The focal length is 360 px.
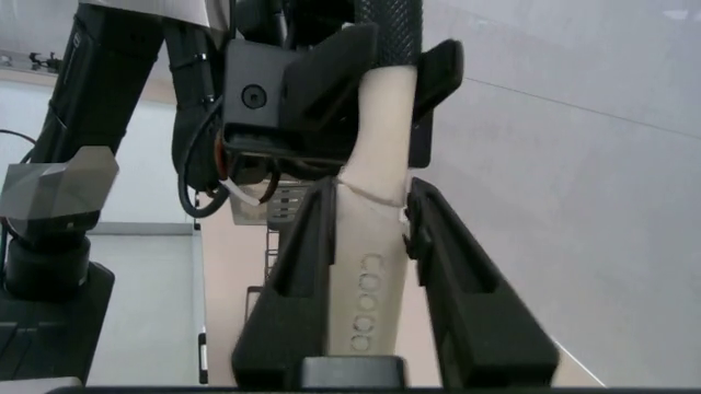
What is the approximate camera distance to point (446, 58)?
13.3cm

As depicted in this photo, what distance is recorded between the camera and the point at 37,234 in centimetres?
41.2

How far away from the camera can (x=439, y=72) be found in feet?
0.447

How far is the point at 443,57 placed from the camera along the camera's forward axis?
0.442 feet

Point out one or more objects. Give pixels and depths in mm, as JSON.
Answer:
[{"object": "cream shaft", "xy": [372, 274], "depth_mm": 123}]

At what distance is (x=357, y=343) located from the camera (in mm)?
129
